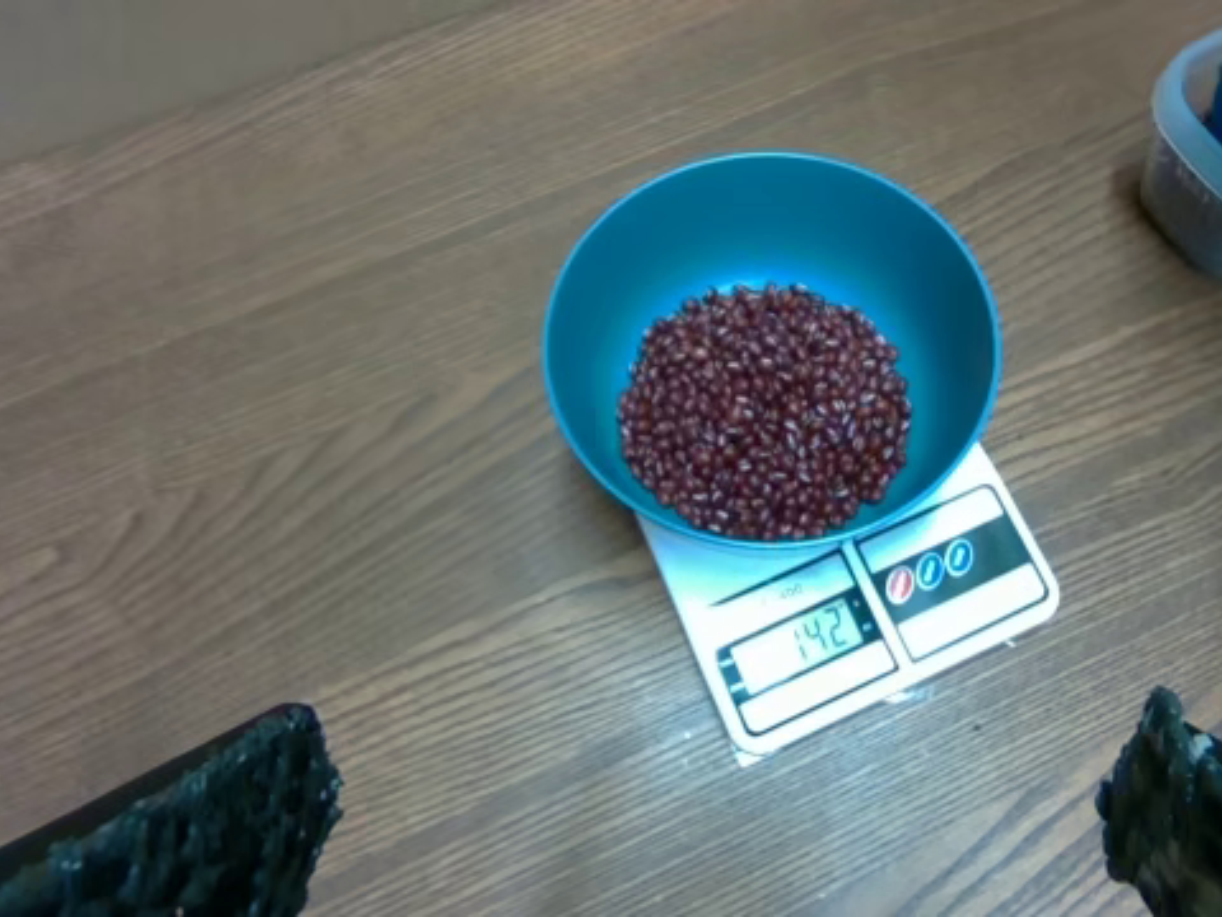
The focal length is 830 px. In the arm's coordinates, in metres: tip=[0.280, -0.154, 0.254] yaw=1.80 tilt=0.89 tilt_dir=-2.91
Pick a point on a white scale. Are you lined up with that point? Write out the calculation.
White scale: pixel (826, 625)
Going straight down, the gripper lands at: (734, 819)
Offset right in the picture ≈ 0.038 m
Offset up in the picture ≈ 0.074 m
Picture right, in the arm's axes = (cos(yaw), sin(yaw)) = (cos(1.80), sin(1.80)) = (-0.227, 0.974)
Picture up, in the arm's axes = (-sin(yaw), cos(yaw)) = (-0.974, -0.227)
Move = offset right × picture right + offset up × picture up = 0.038 × (-0.227, 0.974) + 0.074 × (-0.974, -0.227) = (-0.081, 0.020) m
Target = tip + move = (0.280, -0.154) + (-0.081, 0.020) = (0.199, -0.134) m
Length of the move = √((-0.081)² + 0.020²) = 0.083 m
Lined up (within 0.02 m)? 0.083 ≥ 0.02, so no
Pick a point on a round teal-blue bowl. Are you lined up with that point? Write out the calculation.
Round teal-blue bowl: pixel (752, 217)
Going straight down, the gripper lands at: (734, 819)
Offset right in the picture ≈ 0.006 m
Offset up in the picture ≈ 0.237 m
Picture right, in the arm's axes = (cos(yaw), sin(yaw)) = (cos(1.80), sin(1.80)) = (-0.227, 0.974)
Picture up, in the arm's axes = (-sin(yaw), cos(yaw)) = (-0.974, -0.227)
Move = offset right × picture right + offset up × picture up = 0.006 × (-0.227, 0.974) + 0.237 × (-0.974, -0.227) = (-0.232, -0.048) m
Target = tip + move = (0.280, -0.154) + (-0.232, -0.048) = (0.048, -0.202) m
Length of the move = √((-0.232)² + (-0.048)²) = 0.237 m
Lined up (within 0.02 m)? 0.237 ≥ 0.02, so no
